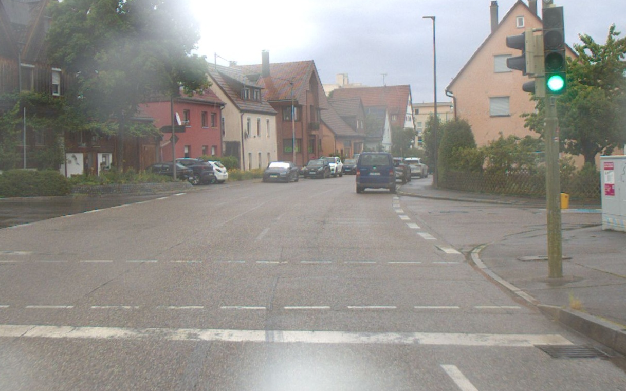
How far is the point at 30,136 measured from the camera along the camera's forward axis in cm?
3984

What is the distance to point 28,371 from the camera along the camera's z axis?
19.6 ft

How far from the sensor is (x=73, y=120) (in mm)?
37895

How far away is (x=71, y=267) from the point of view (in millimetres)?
12339

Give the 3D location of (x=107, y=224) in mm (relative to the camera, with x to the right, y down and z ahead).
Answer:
(-5261, 707, 21014)

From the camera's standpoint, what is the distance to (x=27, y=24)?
3955cm

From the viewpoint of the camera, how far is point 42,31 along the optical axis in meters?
40.9

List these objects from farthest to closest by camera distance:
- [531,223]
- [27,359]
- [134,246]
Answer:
1. [531,223]
2. [134,246]
3. [27,359]

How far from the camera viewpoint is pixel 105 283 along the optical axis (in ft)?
34.4

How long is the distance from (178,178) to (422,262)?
30454 millimetres

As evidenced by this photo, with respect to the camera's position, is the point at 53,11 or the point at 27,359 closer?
the point at 27,359

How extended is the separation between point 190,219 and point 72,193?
519 inches

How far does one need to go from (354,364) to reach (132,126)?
4397 cm

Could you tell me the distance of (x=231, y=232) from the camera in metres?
18.6

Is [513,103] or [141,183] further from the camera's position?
[513,103]

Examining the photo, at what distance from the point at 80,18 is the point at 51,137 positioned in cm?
715

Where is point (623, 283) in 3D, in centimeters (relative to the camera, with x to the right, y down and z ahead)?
(378, 102, 1036)

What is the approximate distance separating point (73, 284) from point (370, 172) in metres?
30.4

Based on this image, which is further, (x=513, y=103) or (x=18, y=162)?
(x=513, y=103)

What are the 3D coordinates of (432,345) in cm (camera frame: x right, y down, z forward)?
(102, 122, 722)

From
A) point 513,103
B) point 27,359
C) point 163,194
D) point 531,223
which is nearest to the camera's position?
point 27,359

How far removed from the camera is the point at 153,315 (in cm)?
849

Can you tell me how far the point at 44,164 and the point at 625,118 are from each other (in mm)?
26600
